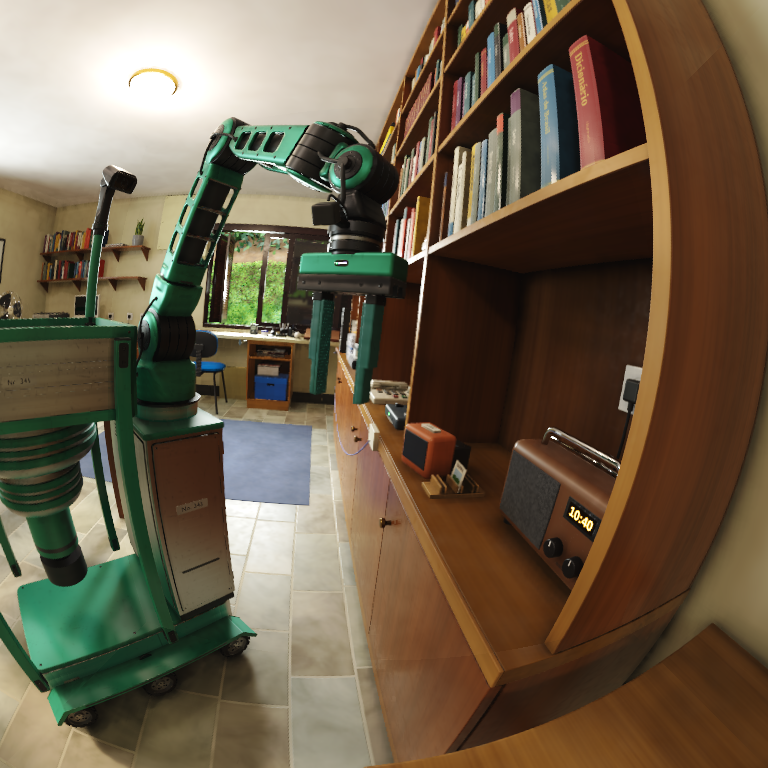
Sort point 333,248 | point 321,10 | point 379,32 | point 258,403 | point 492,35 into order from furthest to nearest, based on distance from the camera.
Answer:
point 258,403 > point 379,32 > point 321,10 > point 492,35 > point 333,248

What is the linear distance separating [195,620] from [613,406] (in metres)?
1.170

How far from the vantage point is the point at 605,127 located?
27.6cm

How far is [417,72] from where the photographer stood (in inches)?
46.18

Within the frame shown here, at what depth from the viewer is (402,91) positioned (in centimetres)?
145.6

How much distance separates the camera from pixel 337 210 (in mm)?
322

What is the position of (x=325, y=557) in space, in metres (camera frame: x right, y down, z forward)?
(-0.260, 0.771, 1.420)

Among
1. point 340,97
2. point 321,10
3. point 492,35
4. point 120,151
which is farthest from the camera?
point 120,151

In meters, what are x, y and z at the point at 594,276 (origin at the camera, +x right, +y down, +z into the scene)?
(0.443, -0.226, 0.626)

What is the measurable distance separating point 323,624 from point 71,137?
11.711ft

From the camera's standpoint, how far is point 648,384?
0.745 feet

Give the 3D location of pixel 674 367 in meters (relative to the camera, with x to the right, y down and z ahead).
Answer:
(0.237, -0.013, 0.219)

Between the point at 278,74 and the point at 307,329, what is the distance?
268.2 centimetres

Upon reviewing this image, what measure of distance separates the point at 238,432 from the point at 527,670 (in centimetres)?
287.8

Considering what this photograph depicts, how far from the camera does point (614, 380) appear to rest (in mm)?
571

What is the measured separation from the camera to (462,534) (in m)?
0.520

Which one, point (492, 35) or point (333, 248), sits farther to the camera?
point (492, 35)

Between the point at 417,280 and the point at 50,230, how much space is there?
16.674ft

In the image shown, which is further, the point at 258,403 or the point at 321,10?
the point at 258,403

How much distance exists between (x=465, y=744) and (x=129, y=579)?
3.368ft

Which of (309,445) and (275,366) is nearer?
(309,445)

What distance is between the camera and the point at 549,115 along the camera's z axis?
14.32 inches

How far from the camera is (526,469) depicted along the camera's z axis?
0.496 metres
